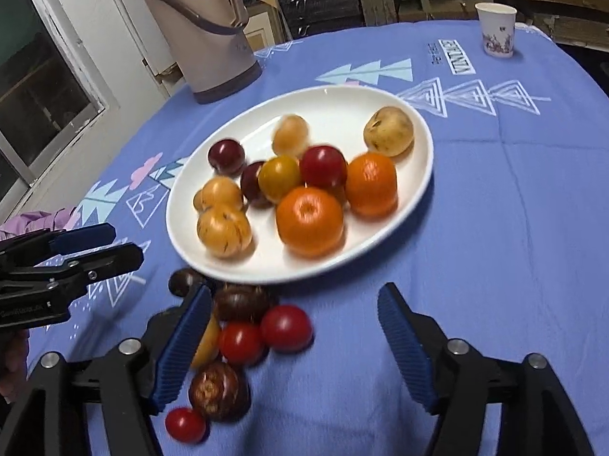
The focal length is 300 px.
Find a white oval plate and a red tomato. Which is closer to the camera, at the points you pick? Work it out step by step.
White oval plate: pixel (336, 113), depth ≈ 32.7 cm
Red tomato: pixel (285, 325), depth ≈ 16.8 cm
Compare the depths: 16.8 < 32.7
Closer: red tomato
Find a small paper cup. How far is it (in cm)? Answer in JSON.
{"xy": [496, 17], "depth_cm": 29.0}
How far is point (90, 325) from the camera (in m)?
0.253
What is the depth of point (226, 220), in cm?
22.0
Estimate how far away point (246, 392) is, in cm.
15.9
